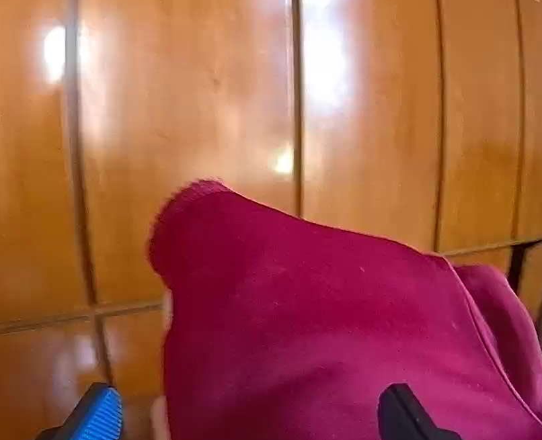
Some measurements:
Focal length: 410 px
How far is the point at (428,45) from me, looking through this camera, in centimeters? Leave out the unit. 81.9
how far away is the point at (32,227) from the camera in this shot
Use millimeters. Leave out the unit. 577
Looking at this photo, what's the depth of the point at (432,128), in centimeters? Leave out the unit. 86.3
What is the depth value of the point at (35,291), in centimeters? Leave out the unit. 59.4
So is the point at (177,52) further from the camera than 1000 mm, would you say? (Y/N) N
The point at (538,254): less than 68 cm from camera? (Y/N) N
